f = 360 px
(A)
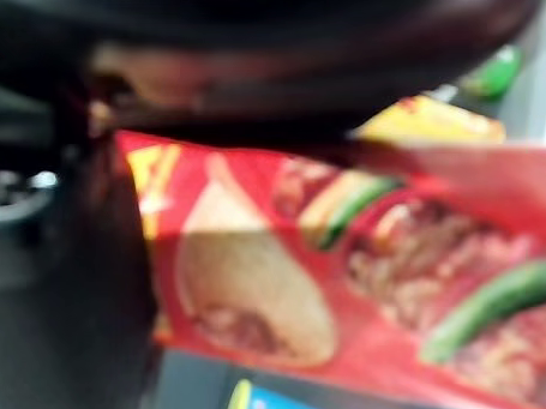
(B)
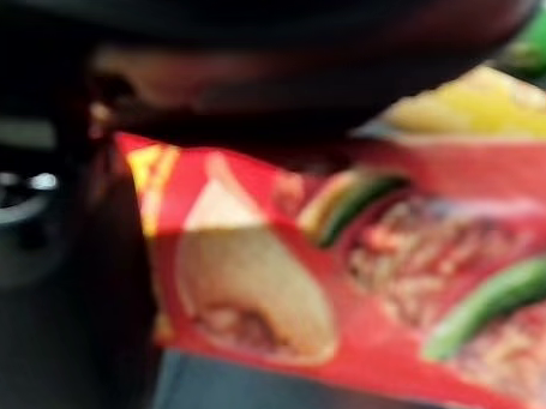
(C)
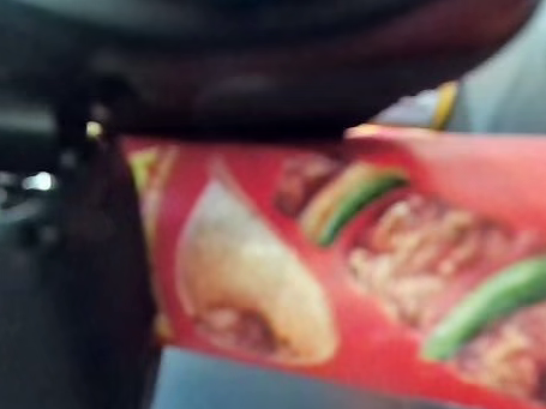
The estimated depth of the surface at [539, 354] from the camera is 6.8 centimeters.
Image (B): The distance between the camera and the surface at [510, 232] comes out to 7.1 centimeters.
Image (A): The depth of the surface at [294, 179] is 8.4 centimeters.
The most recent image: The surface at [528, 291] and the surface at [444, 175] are 2.6 centimeters apart.
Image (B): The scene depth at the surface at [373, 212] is 7.5 centimeters.
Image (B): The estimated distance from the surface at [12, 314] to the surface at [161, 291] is 3.0 centimeters.
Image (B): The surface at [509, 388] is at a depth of 7.2 centimeters.
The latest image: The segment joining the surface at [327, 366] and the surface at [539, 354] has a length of 3.9 centimeters.
